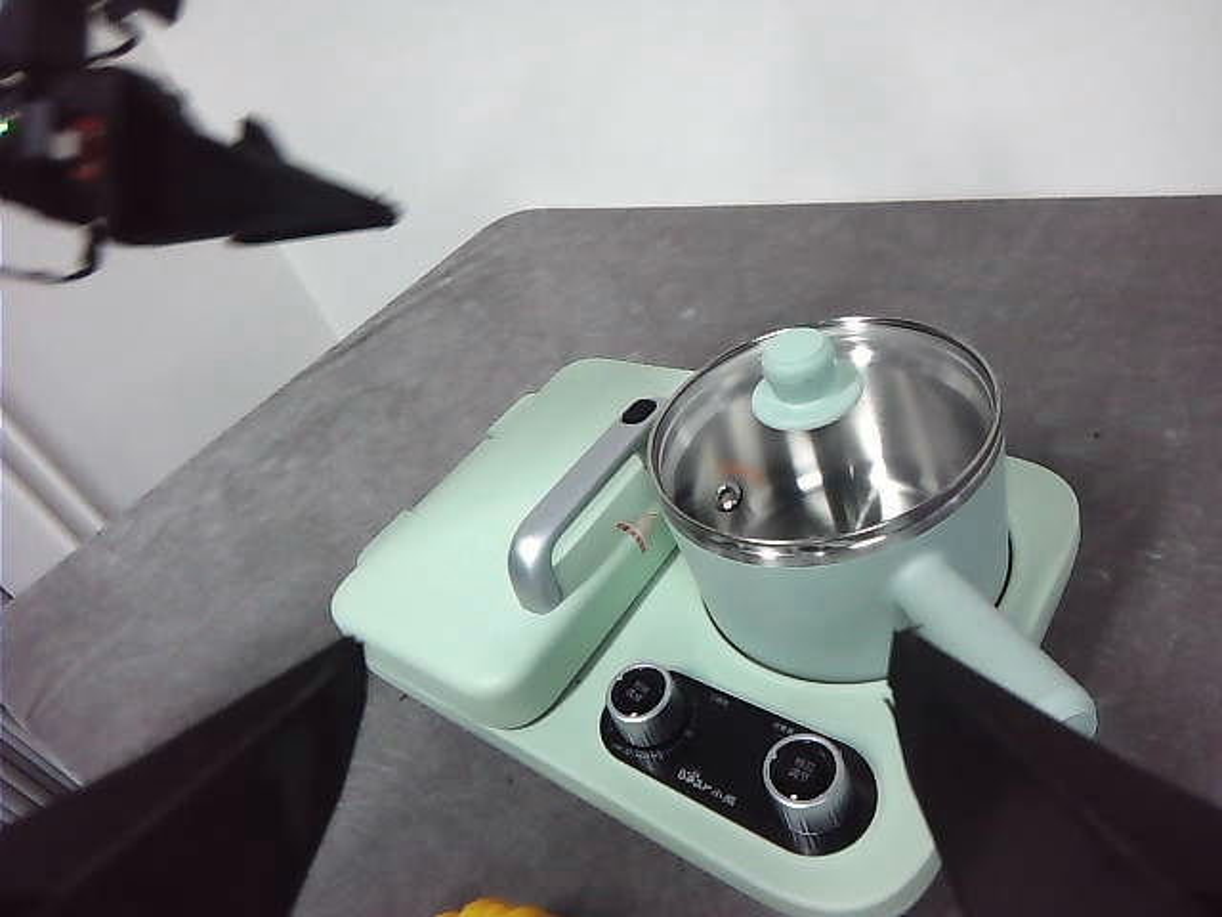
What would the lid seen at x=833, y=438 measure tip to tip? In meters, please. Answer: About 0.151 m.
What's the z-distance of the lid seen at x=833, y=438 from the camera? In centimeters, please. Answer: About 36.6 cm.
